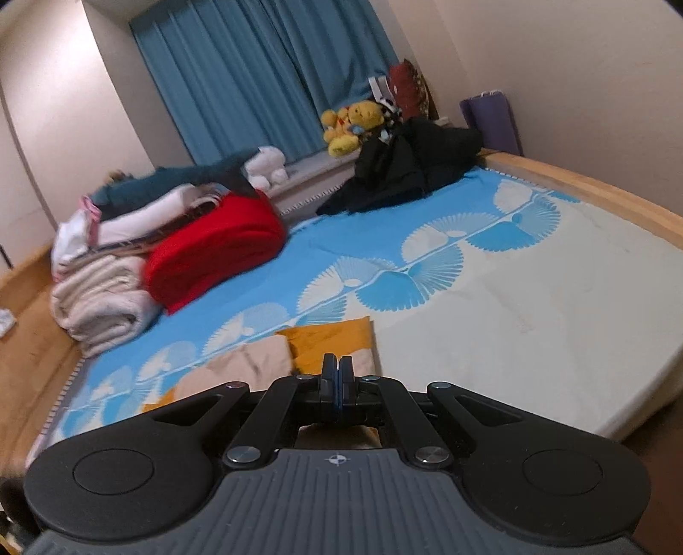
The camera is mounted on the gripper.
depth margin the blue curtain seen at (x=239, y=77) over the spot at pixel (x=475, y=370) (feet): 4.3
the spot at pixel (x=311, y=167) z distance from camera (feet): 5.3
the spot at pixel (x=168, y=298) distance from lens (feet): 3.7
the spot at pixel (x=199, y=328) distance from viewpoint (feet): 3.1
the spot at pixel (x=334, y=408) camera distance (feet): 0.3
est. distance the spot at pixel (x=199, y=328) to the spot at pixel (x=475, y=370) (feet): 2.7
